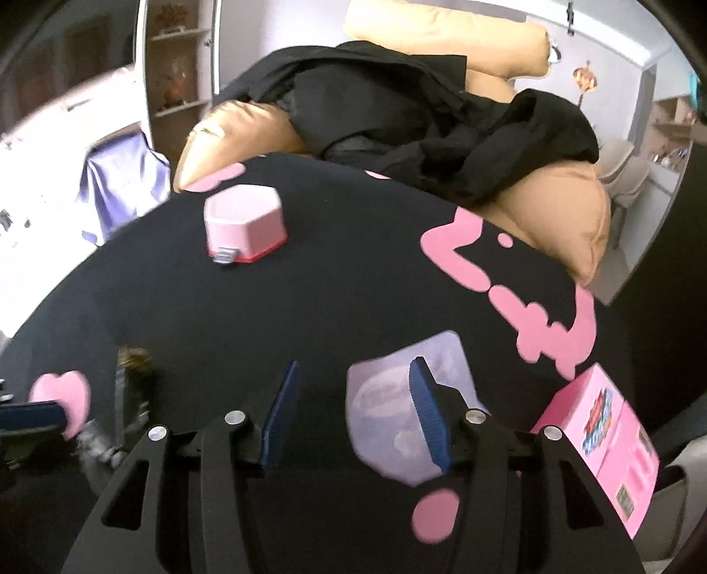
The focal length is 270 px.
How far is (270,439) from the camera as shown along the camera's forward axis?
2.85 inches

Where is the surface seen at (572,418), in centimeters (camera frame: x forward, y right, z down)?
(9.2, 10.7, 5.9)

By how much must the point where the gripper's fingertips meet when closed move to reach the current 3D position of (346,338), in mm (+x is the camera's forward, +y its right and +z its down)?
(33, -6, -12)

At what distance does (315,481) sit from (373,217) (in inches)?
8.62

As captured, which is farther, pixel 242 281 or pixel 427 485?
pixel 242 281

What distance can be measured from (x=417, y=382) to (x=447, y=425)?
0.036 metres

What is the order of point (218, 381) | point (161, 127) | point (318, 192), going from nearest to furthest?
1. point (218, 381)
2. point (318, 192)
3. point (161, 127)

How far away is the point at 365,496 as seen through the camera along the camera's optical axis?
0.342ft

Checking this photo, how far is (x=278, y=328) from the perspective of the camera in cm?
16.0

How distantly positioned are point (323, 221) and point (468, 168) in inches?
10.17

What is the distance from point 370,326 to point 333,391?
4.9 centimetres

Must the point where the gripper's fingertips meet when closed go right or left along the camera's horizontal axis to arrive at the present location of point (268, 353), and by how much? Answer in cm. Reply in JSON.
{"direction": "left", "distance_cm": 5.0}

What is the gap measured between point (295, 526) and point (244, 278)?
0.519ft

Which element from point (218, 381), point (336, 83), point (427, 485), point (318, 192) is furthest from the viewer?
point (336, 83)

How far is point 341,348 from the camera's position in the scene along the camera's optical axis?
0.158 metres

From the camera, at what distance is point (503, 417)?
0.137m

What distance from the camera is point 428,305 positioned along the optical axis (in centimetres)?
18.9

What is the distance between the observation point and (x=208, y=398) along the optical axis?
0.124m

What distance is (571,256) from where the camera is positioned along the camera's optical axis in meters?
0.245

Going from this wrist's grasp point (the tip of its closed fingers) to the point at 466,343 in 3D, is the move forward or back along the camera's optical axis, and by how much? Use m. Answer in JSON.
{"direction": "forward", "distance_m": 0.042}

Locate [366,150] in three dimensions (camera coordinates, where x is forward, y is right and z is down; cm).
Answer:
(35.7, 1.7, -21.5)

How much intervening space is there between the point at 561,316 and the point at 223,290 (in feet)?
0.943

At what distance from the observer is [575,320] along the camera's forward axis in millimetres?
202

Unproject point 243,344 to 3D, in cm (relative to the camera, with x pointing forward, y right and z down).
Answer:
(14.9, -6.5, 2.7)

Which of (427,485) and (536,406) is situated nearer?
(427,485)

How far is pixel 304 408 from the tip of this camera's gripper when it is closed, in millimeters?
33

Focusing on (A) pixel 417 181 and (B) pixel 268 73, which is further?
(B) pixel 268 73
